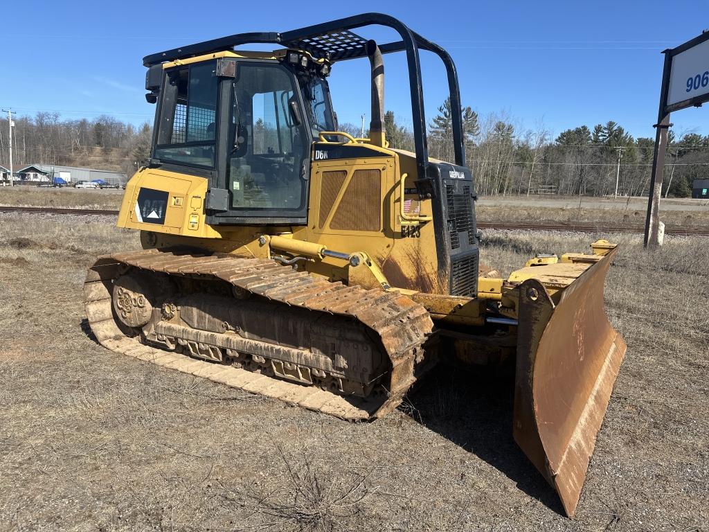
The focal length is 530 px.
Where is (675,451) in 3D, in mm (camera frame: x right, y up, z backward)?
(2400, -1390, -3934)

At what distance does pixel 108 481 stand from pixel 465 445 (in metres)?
2.49

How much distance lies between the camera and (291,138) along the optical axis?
17.6ft

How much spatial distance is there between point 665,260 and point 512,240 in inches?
168

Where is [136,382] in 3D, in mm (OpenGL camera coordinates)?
(-2110, -1124, -5098)

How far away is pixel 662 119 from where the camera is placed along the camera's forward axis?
1239 cm

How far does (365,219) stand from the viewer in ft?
16.7

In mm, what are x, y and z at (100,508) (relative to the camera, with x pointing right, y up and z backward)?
(-1491, -1422, -3082)

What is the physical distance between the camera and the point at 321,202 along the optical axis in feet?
17.6

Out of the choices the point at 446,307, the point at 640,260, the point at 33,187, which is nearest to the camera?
the point at 446,307

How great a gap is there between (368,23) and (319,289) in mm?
2386

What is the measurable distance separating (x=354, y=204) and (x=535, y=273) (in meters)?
1.84

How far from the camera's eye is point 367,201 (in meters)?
5.07

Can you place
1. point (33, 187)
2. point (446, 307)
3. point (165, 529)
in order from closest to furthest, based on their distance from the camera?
point (165, 529) < point (446, 307) < point (33, 187)

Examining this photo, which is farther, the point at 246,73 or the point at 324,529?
the point at 246,73

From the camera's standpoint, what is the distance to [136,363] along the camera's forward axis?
568 cm

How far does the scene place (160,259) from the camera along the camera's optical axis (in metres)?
5.62

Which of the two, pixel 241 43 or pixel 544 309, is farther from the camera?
pixel 241 43

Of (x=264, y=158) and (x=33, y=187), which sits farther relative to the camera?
(x=33, y=187)

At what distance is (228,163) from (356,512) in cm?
359

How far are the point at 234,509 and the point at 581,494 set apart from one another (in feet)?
7.14

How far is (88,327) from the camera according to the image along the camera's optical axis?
691 centimetres

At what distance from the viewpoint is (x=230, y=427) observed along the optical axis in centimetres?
417
